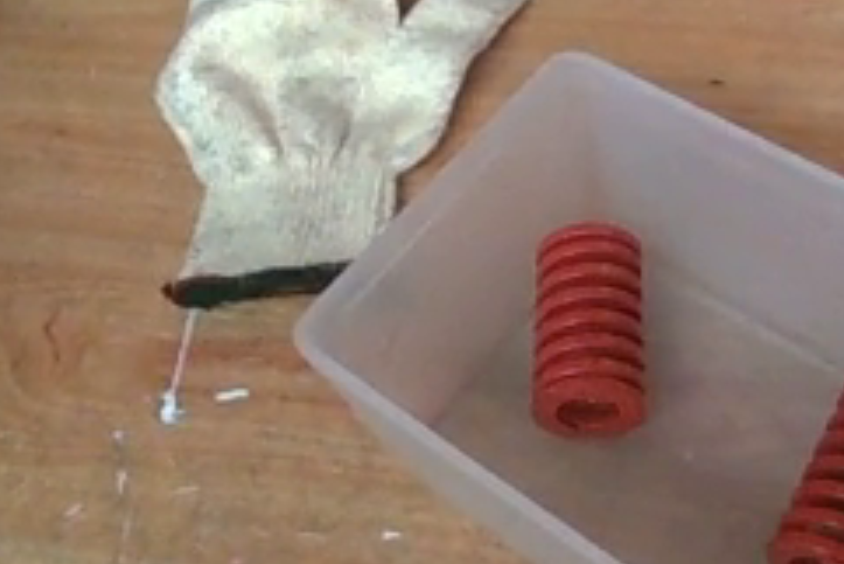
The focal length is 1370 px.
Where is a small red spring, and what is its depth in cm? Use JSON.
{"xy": [586, 380], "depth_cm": 34.6}
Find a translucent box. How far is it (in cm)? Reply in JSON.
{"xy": [789, 278], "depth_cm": 35.6}
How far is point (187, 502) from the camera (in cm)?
37.8
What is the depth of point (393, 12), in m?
0.459
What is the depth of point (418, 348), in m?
0.358
